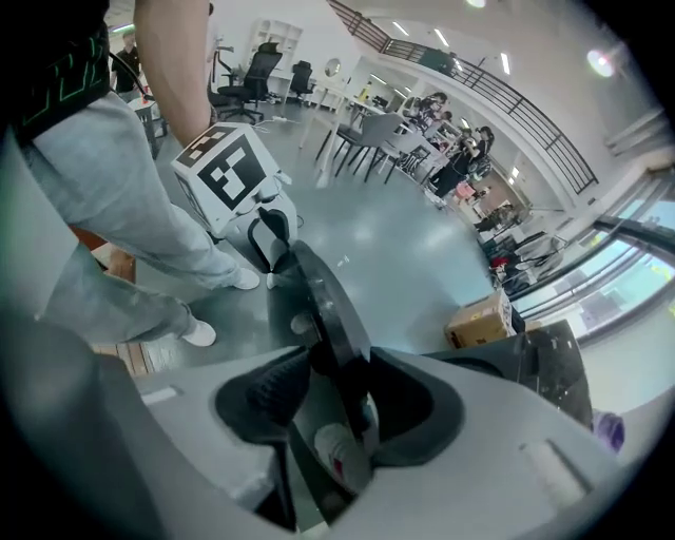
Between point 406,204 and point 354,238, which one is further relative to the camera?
point 406,204

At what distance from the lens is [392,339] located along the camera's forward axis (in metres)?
0.950

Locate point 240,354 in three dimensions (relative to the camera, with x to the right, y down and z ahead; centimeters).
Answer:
(-43.9, 38.1, 59.9)

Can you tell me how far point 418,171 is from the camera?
2779mm

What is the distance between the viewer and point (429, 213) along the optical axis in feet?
7.201

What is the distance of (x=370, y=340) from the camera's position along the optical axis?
0.890 meters

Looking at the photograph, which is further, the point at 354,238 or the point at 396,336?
the point at 354,238

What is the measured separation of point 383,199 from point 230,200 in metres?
1.854

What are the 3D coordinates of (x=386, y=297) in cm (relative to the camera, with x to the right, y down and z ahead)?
(33.6, 19.6, 108.3)

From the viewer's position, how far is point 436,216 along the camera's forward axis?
7.462ft

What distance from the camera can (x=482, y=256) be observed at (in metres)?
2.603

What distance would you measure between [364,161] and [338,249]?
1.750m

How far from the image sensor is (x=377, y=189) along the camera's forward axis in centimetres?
177.6

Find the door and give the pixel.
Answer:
(327, 306)

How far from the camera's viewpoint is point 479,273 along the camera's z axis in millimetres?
2097

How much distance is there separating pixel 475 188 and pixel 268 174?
6.223m

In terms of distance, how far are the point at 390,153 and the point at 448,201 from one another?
2676 mm

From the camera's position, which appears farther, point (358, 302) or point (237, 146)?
point (358, 302)
